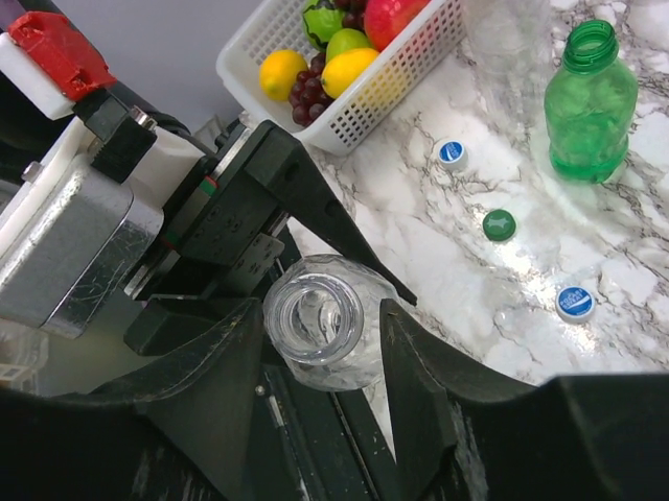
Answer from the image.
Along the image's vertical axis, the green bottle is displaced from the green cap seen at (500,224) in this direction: up.
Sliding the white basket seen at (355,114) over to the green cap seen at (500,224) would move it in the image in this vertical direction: down.
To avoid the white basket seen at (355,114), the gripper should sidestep left.
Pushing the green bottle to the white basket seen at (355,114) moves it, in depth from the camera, farther
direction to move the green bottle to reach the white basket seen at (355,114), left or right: left
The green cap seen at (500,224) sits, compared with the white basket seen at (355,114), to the right in the photo.
